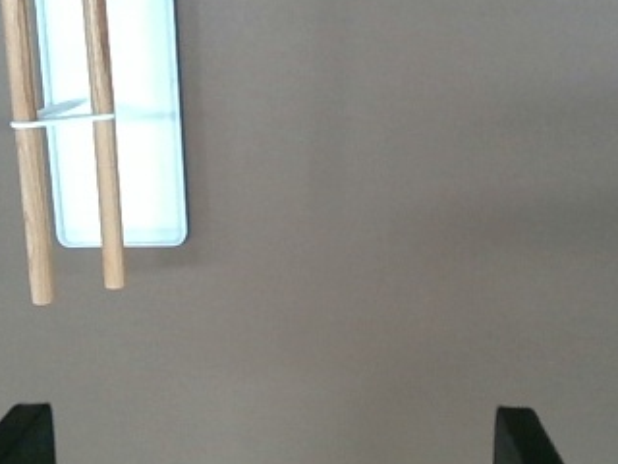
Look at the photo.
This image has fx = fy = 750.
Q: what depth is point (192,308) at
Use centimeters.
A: 63.4
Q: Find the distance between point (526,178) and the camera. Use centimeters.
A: 59.5
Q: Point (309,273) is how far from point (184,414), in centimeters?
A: 16.7
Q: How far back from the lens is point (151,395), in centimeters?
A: 65.6
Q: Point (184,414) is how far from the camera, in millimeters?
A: 659
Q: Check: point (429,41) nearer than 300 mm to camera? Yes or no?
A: No
